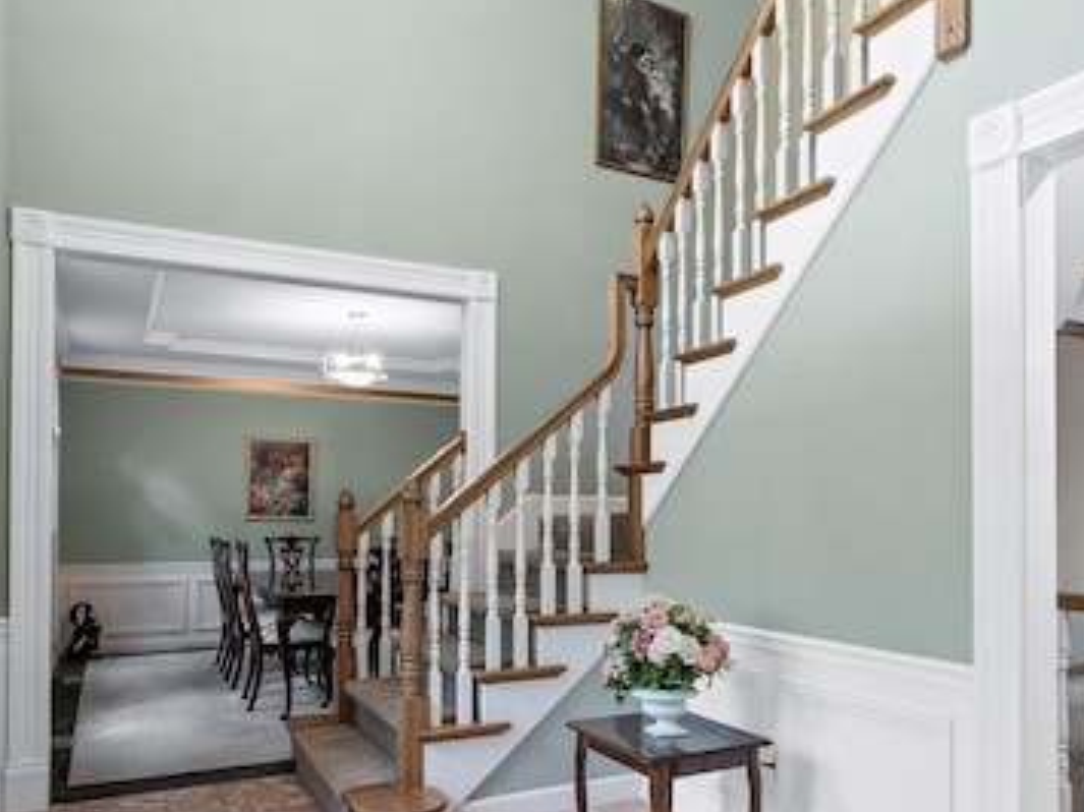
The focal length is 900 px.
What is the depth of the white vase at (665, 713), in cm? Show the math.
Edge pixels: (631, 693), (692, 693)
Actual size ≈ 20.5 cm
Size in the image = 692 - 631 = 61 px
Distance from the camera = focal length × actual size / size in the image = 900 × 20.5 / 61 = 302.5 cm
